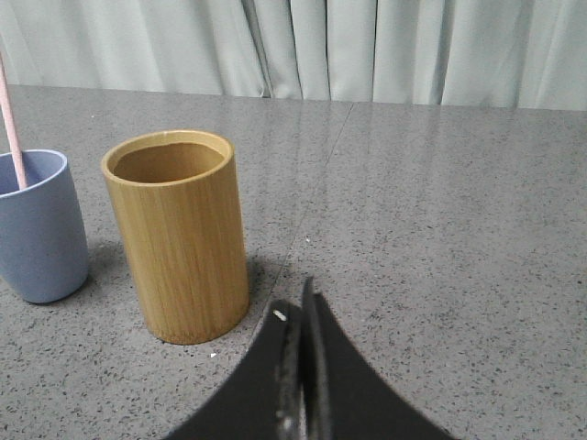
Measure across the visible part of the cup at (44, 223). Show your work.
Real span ≈ 12.1 cm
Endpoints: (44, 150), (44, 303)
Span in the image = 303 − 150 = 153 px
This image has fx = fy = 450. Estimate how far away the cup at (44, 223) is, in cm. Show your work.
Distance from the camera = focal length × real span / span in the image = 450 × 12.1 / 153 = 35.6 cm
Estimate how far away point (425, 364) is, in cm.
30.0
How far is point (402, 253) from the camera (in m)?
0.402
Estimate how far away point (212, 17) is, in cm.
75.7
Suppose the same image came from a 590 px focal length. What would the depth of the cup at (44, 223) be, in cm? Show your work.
Distance from the camera = focal length × real span / span in the image = 590 × 12.1 / 153 = 46.7 cm
